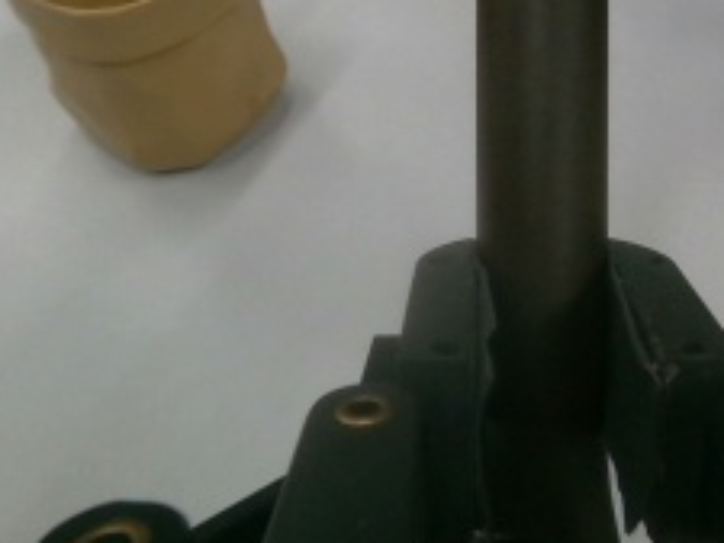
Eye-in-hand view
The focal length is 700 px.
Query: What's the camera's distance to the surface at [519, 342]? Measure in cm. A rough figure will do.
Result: 9 cm.
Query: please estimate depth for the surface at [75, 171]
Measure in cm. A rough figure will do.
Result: Depth: 29 cm.
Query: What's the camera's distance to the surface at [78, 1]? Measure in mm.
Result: Close to 267 mm.
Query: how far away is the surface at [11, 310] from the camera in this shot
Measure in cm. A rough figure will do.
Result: That's 25 cm.
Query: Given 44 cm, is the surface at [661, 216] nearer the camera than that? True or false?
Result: true
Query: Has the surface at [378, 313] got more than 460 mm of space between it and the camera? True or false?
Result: false
